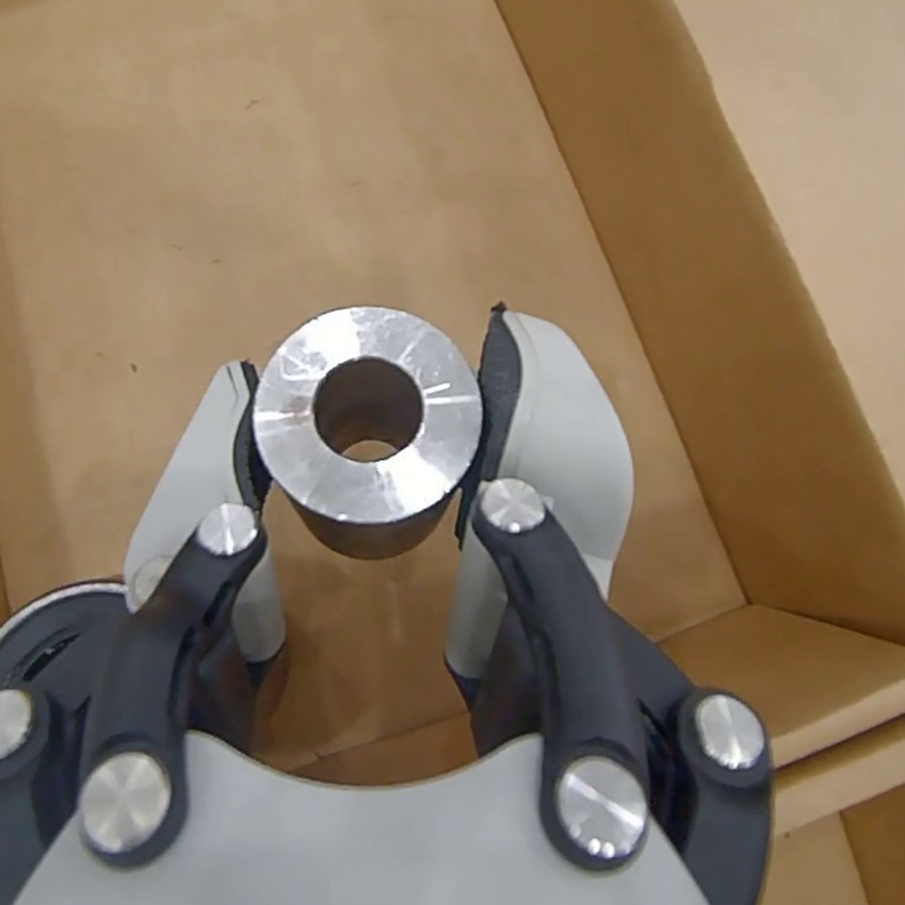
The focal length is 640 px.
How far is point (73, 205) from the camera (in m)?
0.20
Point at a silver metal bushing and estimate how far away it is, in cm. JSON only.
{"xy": [387, 501], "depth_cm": 10.1}
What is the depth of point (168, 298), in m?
0.20
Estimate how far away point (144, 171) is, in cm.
20.5
